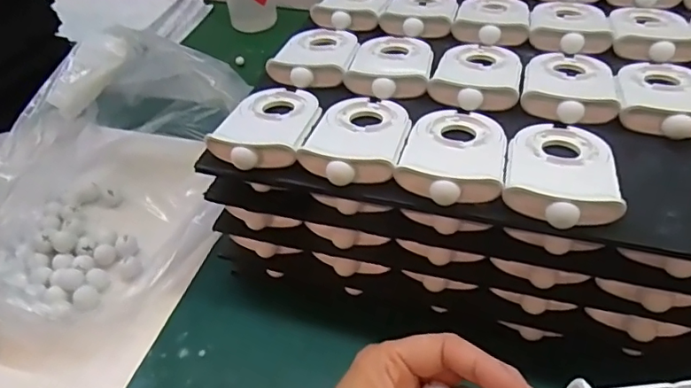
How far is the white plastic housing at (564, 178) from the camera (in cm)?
30.0
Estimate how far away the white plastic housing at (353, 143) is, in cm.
33.6
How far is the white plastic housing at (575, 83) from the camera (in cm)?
36.3
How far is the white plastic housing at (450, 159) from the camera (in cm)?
31.7
